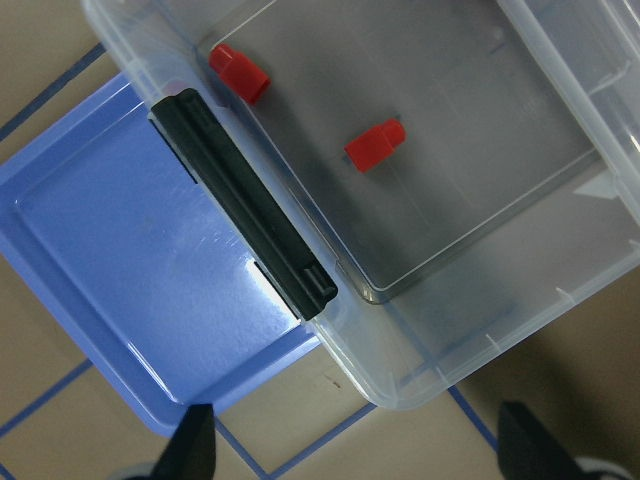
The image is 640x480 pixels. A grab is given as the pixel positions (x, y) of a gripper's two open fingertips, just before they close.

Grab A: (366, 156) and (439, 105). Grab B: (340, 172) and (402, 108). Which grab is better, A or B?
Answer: B

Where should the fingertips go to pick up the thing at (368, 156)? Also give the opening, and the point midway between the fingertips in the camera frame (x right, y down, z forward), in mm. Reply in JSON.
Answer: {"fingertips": [[361, 121], [389, 165]], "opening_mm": 53, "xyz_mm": [52, -97, 469]}

